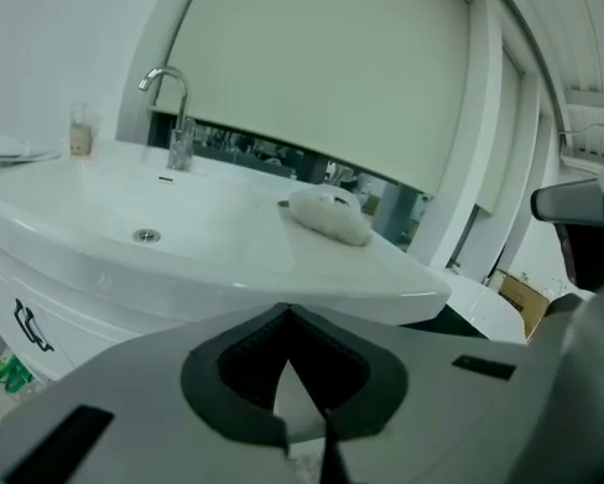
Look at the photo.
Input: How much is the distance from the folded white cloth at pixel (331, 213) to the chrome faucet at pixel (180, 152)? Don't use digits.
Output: Four hundred ten millimetres
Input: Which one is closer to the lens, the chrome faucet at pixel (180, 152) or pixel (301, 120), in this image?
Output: The chrome faucet at pixel (180, 152)
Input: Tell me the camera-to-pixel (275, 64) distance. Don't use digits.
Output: Five hundred twenty-seven millimetres
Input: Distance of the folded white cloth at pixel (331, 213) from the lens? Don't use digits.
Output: Three hundred fifty-four millimetres
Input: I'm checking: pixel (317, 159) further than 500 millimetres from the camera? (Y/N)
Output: Y
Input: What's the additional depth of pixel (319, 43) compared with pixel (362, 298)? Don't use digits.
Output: Three hundred thirty-six millimetres
